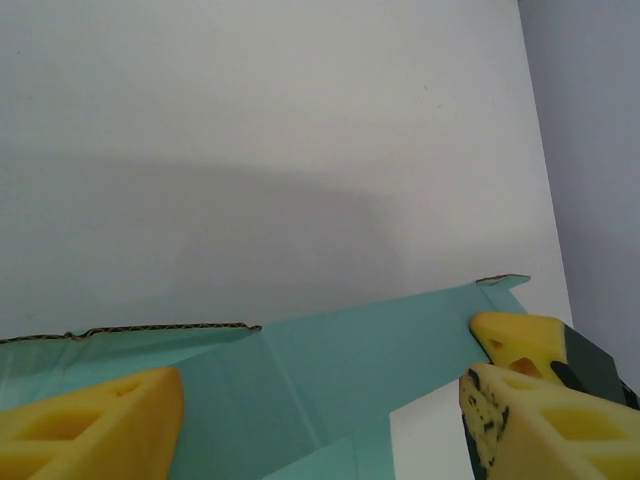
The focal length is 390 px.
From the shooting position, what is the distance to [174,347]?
205mm

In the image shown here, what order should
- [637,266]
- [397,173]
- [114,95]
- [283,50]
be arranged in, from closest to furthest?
1. [114,95]
2. [283,50]
3. [397,173]
4. [637,266]

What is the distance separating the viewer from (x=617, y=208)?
0.558 metres

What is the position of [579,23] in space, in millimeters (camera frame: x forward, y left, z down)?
(572, -387, -319)

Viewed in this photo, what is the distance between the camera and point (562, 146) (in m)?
0.605

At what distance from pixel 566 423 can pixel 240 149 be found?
21.8cm

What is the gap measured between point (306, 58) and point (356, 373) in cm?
23.7

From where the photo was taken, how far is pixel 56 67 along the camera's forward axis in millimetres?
184

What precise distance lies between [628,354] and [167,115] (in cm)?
68.0

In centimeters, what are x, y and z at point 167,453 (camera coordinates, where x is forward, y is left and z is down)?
(8.6, 3.3, 4.7)

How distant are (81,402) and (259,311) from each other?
0.555 ft

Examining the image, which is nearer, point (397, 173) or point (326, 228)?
point (326, 228)

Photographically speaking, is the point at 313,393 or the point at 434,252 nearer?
the point at 313,393

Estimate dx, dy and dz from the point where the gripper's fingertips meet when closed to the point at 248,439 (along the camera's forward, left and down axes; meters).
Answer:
(0.017, 0.021, 0.022)

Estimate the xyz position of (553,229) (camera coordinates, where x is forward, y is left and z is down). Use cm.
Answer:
(59.7, -36.3, -1.6)

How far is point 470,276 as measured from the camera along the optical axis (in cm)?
41.6

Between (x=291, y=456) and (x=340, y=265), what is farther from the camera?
(x=340, y=265)

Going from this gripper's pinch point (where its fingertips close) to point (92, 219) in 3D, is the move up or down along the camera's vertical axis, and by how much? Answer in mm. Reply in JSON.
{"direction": "up", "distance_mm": 44}

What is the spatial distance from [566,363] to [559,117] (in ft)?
1.873

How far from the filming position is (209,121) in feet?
0.766

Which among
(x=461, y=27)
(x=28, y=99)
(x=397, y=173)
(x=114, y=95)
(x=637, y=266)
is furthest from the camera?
(x=637, y=266)

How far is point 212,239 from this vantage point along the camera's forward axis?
226 millimetres

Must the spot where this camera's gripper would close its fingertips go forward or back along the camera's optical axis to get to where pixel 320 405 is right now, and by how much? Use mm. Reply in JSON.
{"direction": "forward", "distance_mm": 39}

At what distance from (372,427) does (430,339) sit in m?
0.145

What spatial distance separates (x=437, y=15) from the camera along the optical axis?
1.426 ft

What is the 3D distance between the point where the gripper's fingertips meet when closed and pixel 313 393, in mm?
44

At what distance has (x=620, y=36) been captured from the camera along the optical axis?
0.536 meters
